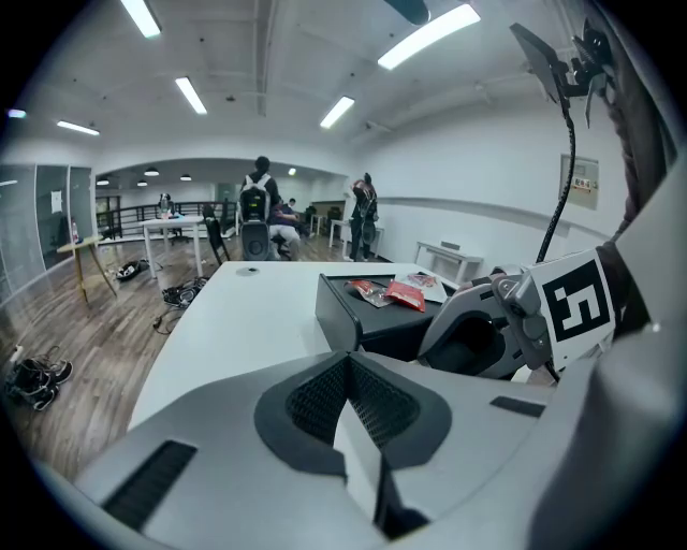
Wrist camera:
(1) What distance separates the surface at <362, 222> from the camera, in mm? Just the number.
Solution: 2955
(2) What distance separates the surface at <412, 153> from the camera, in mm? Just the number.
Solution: 2526
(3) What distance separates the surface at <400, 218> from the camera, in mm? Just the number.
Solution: 3060
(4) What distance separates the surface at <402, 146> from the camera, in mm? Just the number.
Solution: 2705
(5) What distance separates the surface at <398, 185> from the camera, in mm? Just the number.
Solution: 2971
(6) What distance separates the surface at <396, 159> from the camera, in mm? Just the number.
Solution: 2902
